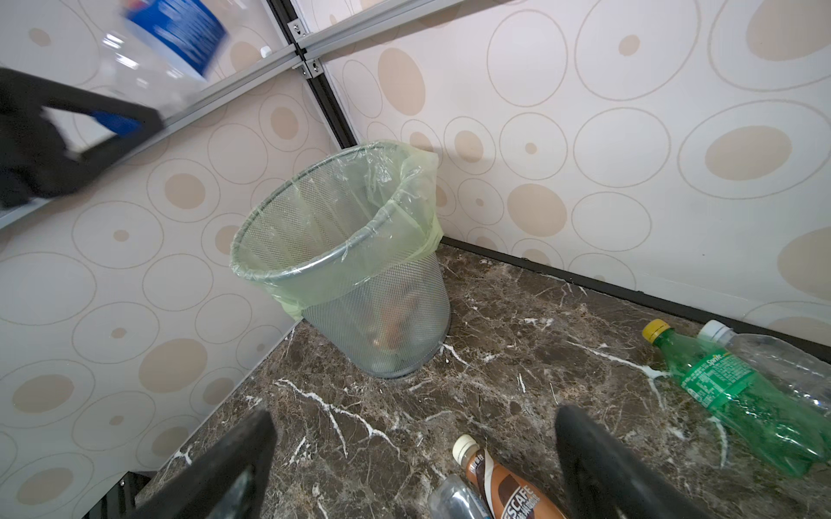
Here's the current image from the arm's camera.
Input: If one person said the green bottle at x=740, y=401 is left of the white cap at x=465, y=442 and another said the white cap at x=465, y=442 is left of the green bottle at x=740, y=401, which claim would be right, the second claim or the first claim?
1. the first claim
2. the second claim
Output: 2.
Input: In a mirrored, selfie-style preview of this shot, which way from the brown-labelled bottle at x=515, y=500 is the green bottle at x=740, y=401: left or right?
1. left
2. right
Output: 1.
Input: In a sideways sweep starting at the far left edge of the camera view, does the gripper line up with the white cap at x=465, y=442 before or after its current spot?
1. after
2. before
Output: 1.
